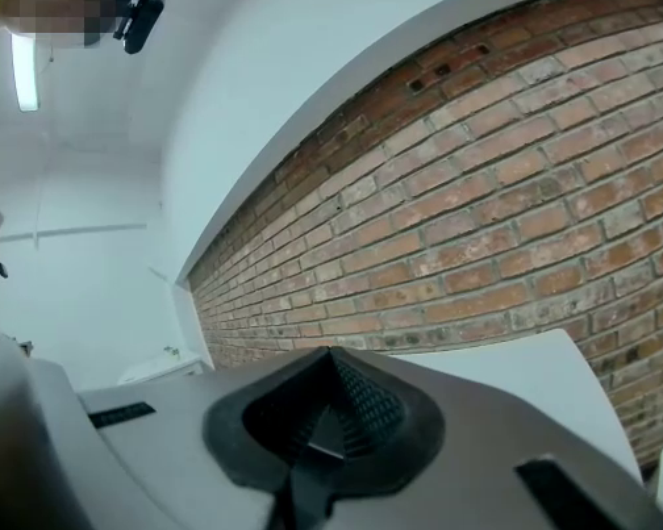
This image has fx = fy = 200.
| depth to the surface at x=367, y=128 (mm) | 450 |
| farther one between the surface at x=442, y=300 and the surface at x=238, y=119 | surface at x=238, y=119 |
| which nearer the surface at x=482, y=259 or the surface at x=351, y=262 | surface at x=482, y=259 |
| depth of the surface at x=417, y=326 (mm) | 456 |
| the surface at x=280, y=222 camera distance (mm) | 721 |
